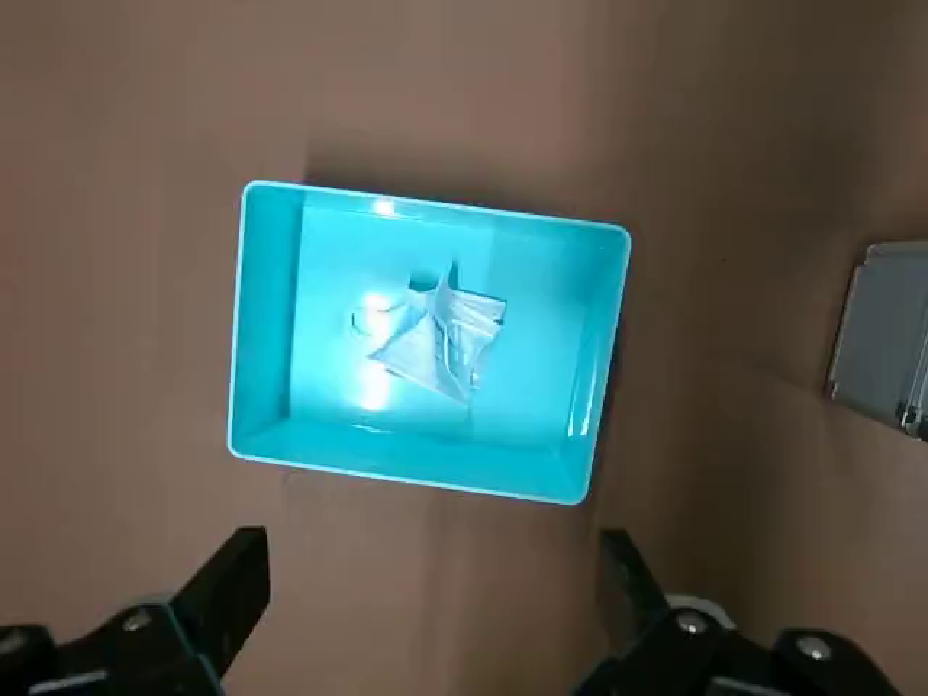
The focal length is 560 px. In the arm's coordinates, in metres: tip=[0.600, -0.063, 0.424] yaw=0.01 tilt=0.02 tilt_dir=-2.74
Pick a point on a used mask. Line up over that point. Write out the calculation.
Used mask: pixel (428, 334)
Where the gripper would land: (474, 350)
Gap right in the image ≈ -0.041 m
Gap up in the image ≈ 0.021 m
Image right, in the arm's axes = (cos(yaw), sin(yaw)) = (cos(0.01), sin(0.01)) = (1.000, 0.010)
Image up, in the arm's axes = (-sin(yaw), cos(yaw)) = (-0.010, 1.000)
Move = gap right × image right + gap up × image up = -0.041 × (1.000, 0.010) + 0.021 × (-0.010, 1.000) = (-0.041, 0.021) m
Target = tip + move = (0.600, -0.063) + (-0.041, 0.021) = (0.559, -0.042) m
Distance to move = √((-0.041)² + 0.021²) = 0.046 m
Lined up before the move (within 0.02 m)? 0.046 ≥ 0.02, so no
